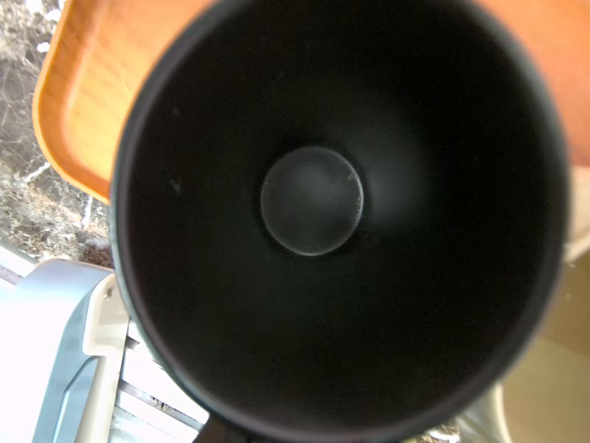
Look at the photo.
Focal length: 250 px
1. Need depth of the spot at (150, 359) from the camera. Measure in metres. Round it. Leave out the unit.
0.17
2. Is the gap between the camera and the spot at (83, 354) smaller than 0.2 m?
Yes
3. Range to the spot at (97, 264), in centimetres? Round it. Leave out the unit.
16
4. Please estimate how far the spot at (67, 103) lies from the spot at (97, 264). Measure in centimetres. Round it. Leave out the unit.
9
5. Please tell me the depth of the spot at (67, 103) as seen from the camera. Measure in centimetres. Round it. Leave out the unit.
14
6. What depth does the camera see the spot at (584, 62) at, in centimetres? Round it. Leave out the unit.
14
